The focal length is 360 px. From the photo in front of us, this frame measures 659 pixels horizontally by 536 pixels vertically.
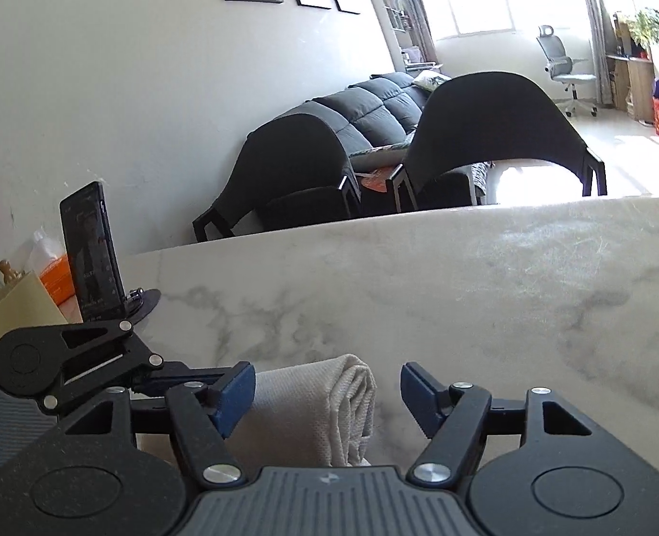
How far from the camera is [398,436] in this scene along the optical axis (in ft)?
0.56

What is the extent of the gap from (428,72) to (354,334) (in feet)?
11.50

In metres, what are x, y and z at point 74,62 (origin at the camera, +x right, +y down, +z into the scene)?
(-0.714, -0.591, 0.692)

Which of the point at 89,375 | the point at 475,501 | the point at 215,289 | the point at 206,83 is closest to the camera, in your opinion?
the point at 475,501

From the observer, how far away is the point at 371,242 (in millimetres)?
357

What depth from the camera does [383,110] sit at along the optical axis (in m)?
2.07

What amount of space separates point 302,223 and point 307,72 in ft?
3.65

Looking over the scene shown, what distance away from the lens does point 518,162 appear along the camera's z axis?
2.29 meters

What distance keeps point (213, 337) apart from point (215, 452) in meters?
0.26

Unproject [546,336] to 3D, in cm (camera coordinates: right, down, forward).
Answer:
(13.3, 4.0, 18.7)

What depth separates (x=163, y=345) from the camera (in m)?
0.32

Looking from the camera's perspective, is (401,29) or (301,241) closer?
(301,241)

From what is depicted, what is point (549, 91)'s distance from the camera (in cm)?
352.9

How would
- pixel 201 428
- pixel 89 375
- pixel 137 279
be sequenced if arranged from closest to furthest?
pixel 201 428
pixel 89 375
pixel 137 279

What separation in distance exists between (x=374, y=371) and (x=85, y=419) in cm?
17.5

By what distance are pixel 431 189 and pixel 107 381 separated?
1022mm

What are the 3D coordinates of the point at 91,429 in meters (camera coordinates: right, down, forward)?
(-0.057, 0.038, 0.066)

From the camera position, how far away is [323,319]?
0.908 feet

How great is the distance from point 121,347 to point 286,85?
1.78 meters

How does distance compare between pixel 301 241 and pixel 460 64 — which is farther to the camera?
pixel 460 64

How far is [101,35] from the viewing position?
75.1 cm

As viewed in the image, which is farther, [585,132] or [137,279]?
[585,132]

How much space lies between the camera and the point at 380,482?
0.170 feet
